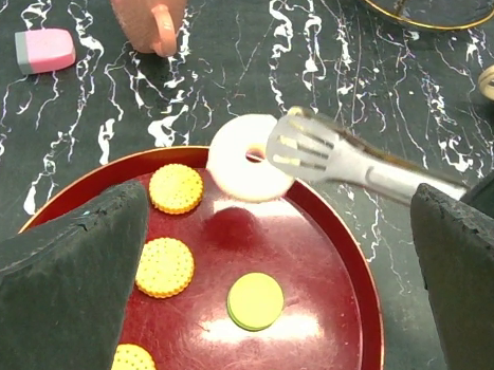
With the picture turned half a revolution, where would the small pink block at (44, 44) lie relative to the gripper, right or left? Right
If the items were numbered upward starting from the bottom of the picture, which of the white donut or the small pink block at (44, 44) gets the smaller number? The white donut
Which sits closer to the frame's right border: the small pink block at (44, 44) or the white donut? The white donut
